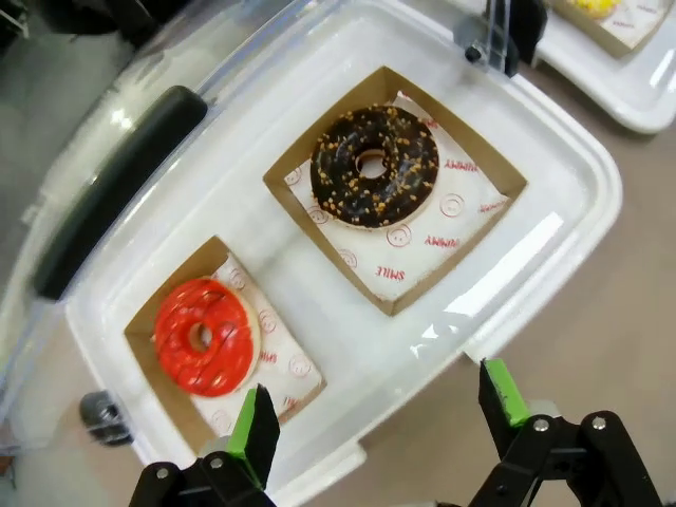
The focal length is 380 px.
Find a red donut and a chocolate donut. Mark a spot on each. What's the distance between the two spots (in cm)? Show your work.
Red donut: at (212, 369), depth ≈ 27.0 cm
Chocolate donut: at (388, 132), depth ≈ 25.6 cm
Offset in the image plane ≈ 21.4 cm
Depth offset = 27.0 - 25.6 = 1.4 cm
Total distance = √(offset in the image plane² + depth offset²) = √(21.4² + 1.4²) = 21.4 cm
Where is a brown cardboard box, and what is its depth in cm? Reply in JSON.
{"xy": [378, 89], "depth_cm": 27.7}
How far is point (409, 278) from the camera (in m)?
0.271
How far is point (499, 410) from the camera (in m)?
0.100
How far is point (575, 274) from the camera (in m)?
0.247
